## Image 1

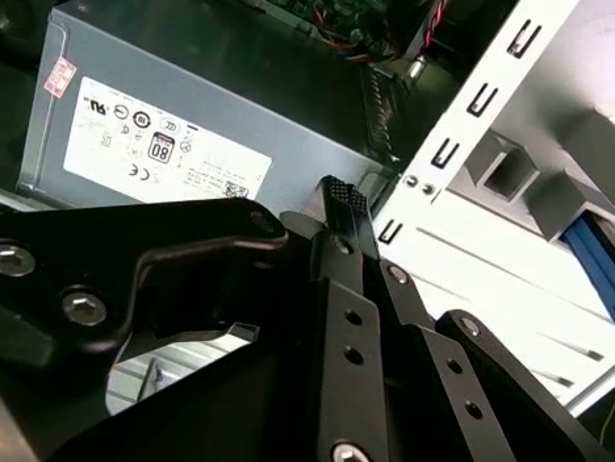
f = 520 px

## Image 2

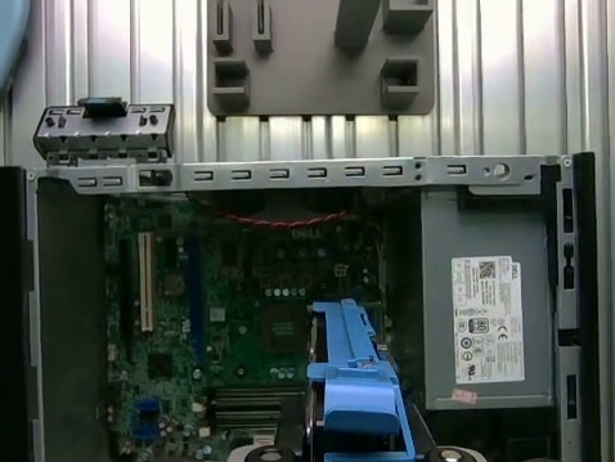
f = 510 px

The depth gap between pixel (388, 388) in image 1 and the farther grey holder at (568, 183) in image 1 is 26.6cm.
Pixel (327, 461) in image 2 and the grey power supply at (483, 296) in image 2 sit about 22.0cm from each other.
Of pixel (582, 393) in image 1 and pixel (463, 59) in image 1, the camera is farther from pixel (582, 393) in image 1.
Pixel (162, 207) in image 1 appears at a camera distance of 10.3cm.
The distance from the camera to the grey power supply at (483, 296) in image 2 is 31.0cm.
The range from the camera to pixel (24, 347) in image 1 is 6.7cm.
